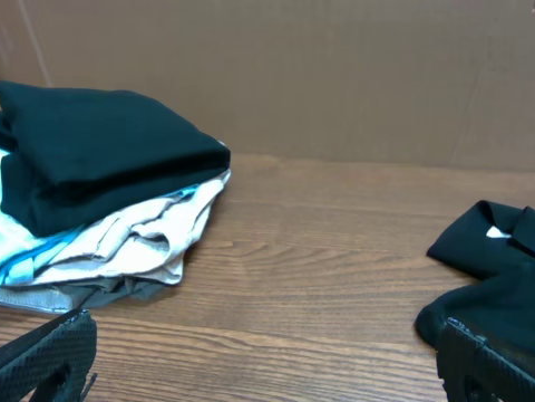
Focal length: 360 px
Q: How deep is the black fabric at <106, 150> relative to the fingertips, in the gripper's pointing direction? A rough figure will do.
A: 250 millimetres more.
Q: left shift needed to align gripper with the black fabric at <106, 150>?
A: yep
